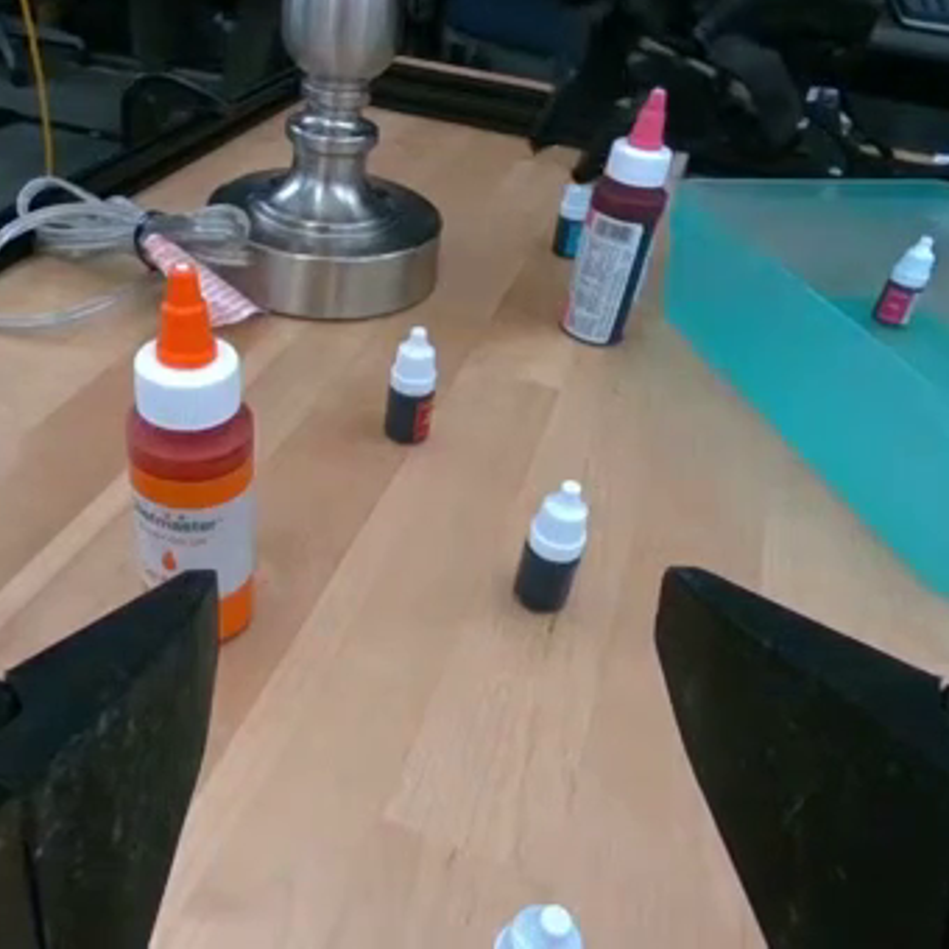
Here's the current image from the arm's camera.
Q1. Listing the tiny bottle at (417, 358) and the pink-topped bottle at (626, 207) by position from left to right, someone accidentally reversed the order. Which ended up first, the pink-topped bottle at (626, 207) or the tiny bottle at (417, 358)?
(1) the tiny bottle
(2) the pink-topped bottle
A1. (2)

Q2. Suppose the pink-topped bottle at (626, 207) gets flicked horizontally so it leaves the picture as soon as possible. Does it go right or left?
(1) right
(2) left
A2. (1)

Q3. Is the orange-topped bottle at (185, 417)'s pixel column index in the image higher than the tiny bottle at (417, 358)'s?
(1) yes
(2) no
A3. (2)

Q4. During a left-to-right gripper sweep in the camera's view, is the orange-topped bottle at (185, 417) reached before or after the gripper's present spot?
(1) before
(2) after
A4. (1)

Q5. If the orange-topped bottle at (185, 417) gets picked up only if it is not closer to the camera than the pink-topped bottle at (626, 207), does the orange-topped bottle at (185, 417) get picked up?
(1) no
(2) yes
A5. (1)

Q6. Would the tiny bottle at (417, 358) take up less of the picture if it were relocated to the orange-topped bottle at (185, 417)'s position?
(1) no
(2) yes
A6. (1)

